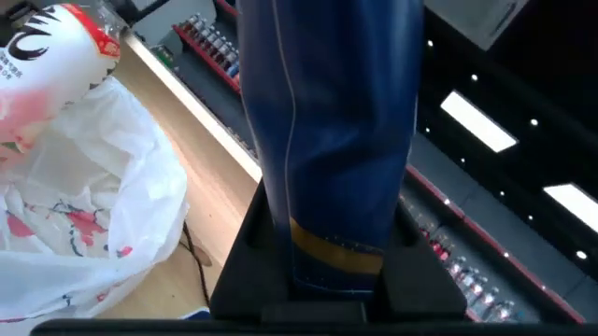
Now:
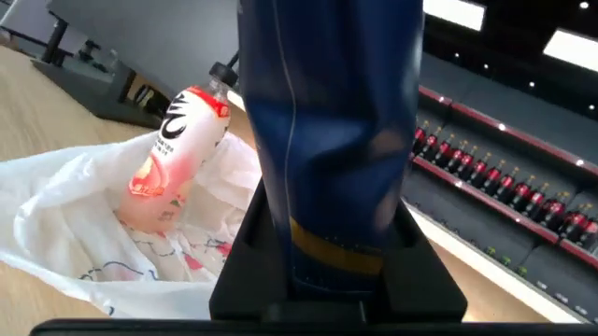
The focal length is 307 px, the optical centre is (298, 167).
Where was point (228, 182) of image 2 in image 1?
[105, 141]
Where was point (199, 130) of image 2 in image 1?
[67, 60]
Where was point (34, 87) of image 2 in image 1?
out of view
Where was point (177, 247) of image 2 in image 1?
[2, 205]
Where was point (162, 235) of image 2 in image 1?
out of view
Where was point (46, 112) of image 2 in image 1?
out of view
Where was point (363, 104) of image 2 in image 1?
on the gripper
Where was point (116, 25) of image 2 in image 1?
out of view
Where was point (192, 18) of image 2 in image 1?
out of view
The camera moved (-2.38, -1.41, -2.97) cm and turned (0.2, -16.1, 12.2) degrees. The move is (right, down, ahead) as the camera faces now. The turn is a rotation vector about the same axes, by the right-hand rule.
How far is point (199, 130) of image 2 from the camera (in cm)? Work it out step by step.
In image 1: (67, 60)
Lens distortion: small
With the camera's turn undone = (67, 60) rotated by (-0.2, 16.1, -12.2) degrees = (167, 112)
Parallax in x = 167 - 199 = -32 px
Pixels from centre = 167 - 298 = -131 px
Depth = (focal length * move right - pixels from centre * move ahead) / parallax = (307 * (-2.38) - (-131) * (-2.97)) / (-32) = (-730.66 - 389.07) / (-32) = -1119.73 / (-32) = 35.0 cm
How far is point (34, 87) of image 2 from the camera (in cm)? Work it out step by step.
In image 1: out of view, so can't triangulate
Estimated depth ~ 57.1 cm
